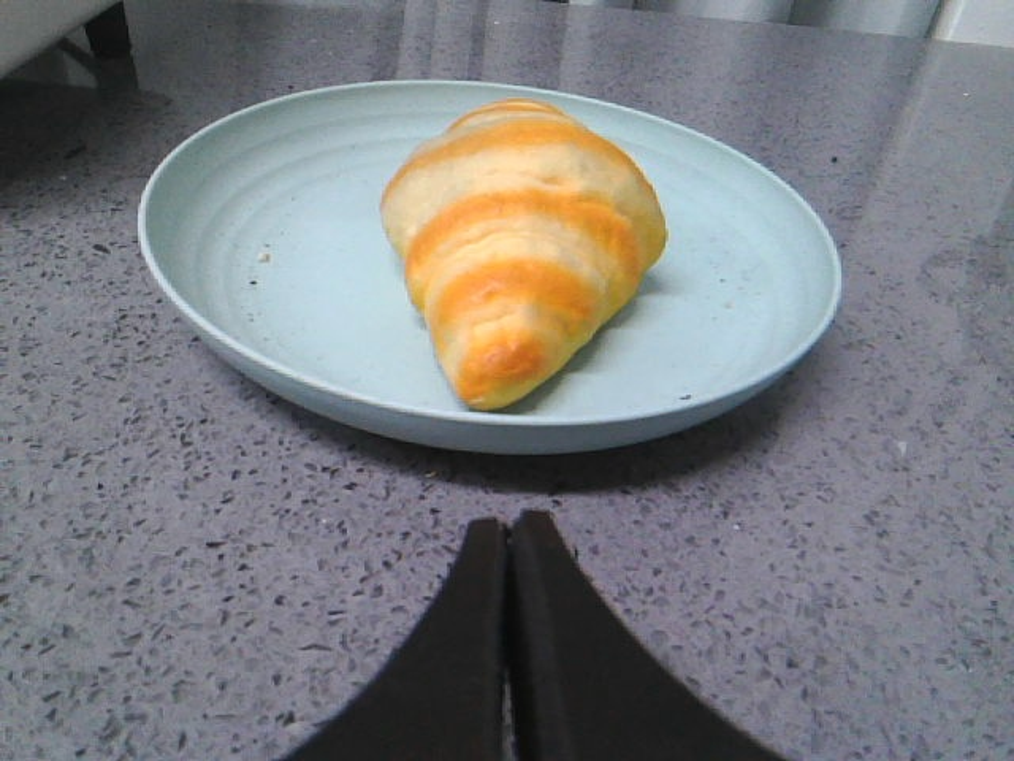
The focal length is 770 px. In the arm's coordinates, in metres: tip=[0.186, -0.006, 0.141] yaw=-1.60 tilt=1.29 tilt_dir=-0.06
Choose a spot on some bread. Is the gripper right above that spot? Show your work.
Bread: at (522, 238)
Spot straight below the gripper: (501, 719)
Gap right in the picture ≈ 0.004 m
Gap up in the picture ≈ 0.108 m
Picture right, in the arm's axes = (cos(yaw), sin(yaw)) = (cos(-1.60), sin(-1.60)) = (-0.029, -1.000)
Picture up, in the arm's axes = (-sin(yaw), cos(yaw)) = (1.000, -0.029)
Move = gap right × picture right + gap up × picture up = 0.004 × (-0.029, -1.000) + 0.108 × (1.000, -0.029) = (0.108, -0.007) m
New position = tip + move = (0.186, -0.006) + (0.108, -0.007) = (0.294, -0.013) m
Distance to move = √(0.108² + (-0.007)²) = 0.108 m
Lined up (within 0.02 m)? 0.108 ≥ 0.02, so no
